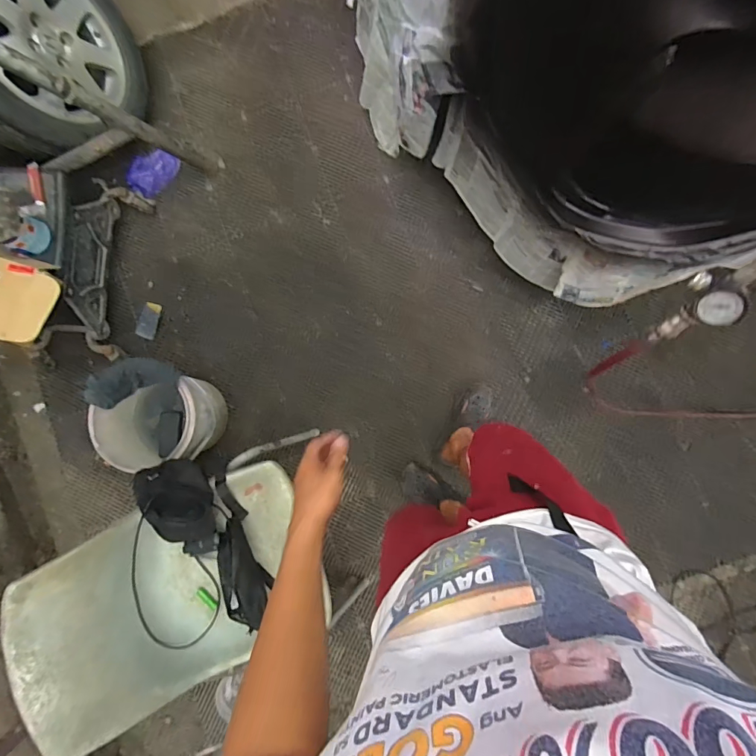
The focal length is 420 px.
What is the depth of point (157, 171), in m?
1.426
